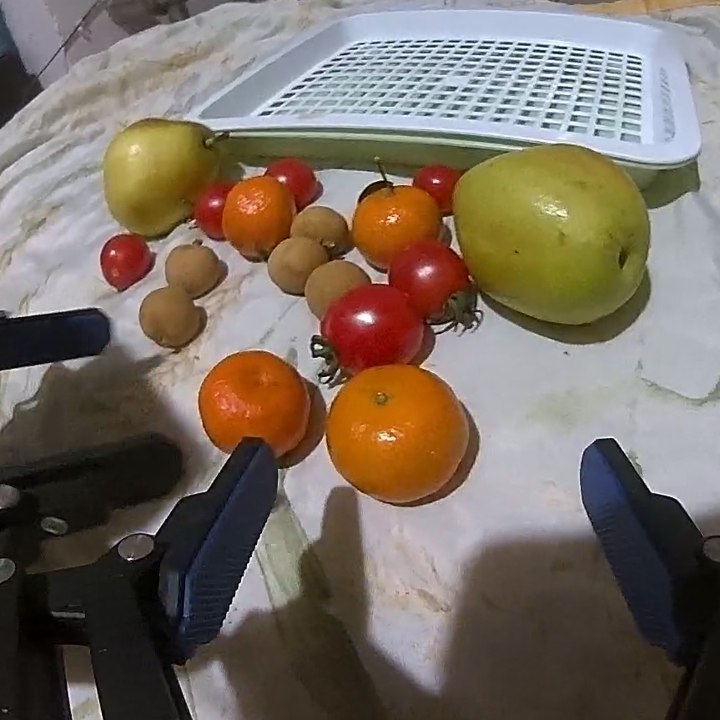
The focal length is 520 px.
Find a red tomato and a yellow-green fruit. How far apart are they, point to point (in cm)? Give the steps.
Red tomato: at (369, 327), depth ≈ 17.1 cm
Yellow-green fruit: at (550, 221), depth ≈ 15.2 cm
Gap in the image plane ≈ 6.5 cm
Depth gap = 17.1 − 15.2 = 1.9 cm
Straight-line distance = √(gap in the image plane² + depth gap²) = √(6.5² + 1.9²) = 6.8 cm
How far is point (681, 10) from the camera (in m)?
0.434
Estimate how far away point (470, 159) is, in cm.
24.8
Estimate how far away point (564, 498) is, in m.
0.140
